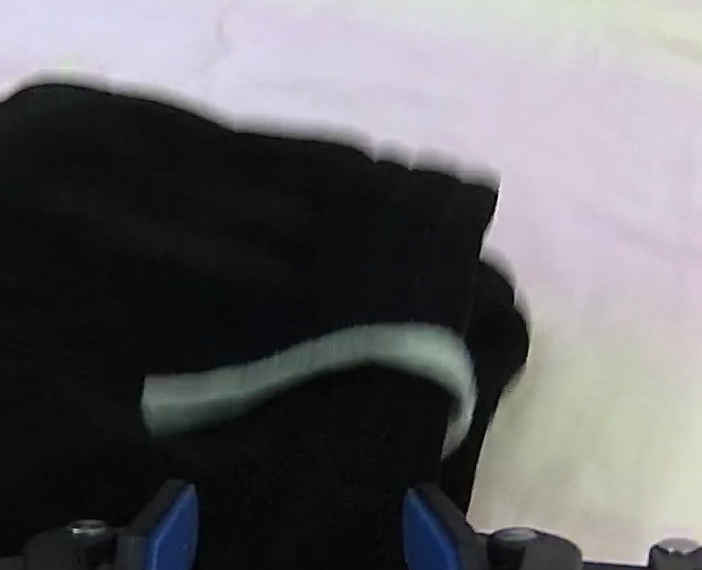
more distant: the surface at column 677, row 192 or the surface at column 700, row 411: the surface at column 677, row 192
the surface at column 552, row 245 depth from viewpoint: 12.8 inches
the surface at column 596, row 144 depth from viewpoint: 15.6 inches
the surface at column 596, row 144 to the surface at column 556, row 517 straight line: 9.7 inches
